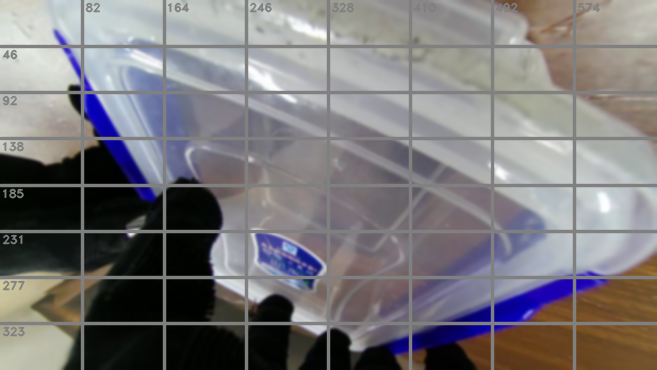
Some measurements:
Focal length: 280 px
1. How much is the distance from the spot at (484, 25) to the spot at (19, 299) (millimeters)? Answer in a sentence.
The direct distance between the spot at (484, 25) and the spot at (19, 299) works out to 1020 mm.
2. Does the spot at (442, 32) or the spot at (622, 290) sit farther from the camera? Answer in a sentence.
Of the pair the spot at (442, 32) and the spot at (622, 290), the one farther out is the spot at (622, 290).
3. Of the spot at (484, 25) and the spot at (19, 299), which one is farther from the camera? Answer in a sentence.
Of the spot at (19, 299) and the spot at (484, 25), the one farther from the camera is the spot at (19, 299).
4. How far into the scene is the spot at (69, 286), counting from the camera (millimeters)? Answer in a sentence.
The camera sees the spot at (69, 286) at a depth of 651 mm.
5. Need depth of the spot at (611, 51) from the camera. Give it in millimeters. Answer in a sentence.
The spot at (611, 51) has a depth from the camera of 80 mm.
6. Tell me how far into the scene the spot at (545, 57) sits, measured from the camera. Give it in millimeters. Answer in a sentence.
The distance between the camera and the spot at (545, 57) comes out to 84 mm.
